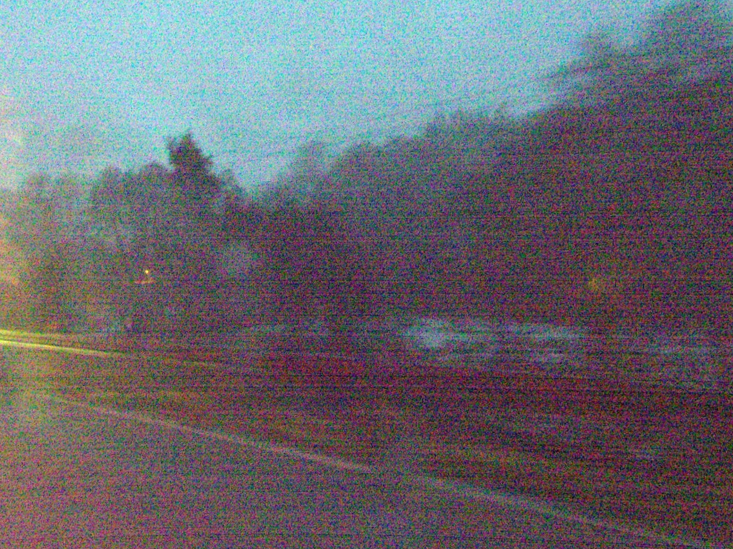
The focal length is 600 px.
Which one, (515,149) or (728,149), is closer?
(728,149)

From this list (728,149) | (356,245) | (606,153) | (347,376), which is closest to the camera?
(728,149)

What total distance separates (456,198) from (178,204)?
33125 mm

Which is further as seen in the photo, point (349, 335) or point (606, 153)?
point (349, 335)

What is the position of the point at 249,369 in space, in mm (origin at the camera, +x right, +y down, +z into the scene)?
(-9754, 7684, 49627)

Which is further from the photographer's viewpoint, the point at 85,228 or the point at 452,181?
the point at 85,228

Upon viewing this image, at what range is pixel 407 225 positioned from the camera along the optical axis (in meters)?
46.6

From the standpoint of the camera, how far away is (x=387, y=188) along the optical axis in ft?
148

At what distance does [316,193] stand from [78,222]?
1837 inches

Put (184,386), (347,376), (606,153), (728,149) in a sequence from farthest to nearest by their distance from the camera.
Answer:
(347,376) > (184,386) > (606,153) > (728,149)

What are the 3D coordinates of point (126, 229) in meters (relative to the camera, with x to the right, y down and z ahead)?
(-27.89, -5.17, 67.54)

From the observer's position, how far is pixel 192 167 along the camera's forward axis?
205 feet

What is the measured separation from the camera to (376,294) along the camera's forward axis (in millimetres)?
35747

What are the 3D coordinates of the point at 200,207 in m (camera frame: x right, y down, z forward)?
(-18.75, -7.41, 66.71)

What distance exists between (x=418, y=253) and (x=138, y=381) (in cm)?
2320

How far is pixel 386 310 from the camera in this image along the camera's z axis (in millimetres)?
34834

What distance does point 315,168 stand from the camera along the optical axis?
42.5 metres

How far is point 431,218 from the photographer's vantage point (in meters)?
42.3

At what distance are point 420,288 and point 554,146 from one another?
15.2 m

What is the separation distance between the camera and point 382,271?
126ft

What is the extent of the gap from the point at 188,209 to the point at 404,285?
106 feet

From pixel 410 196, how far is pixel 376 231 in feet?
11.1

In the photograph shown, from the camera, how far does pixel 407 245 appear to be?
44.2m
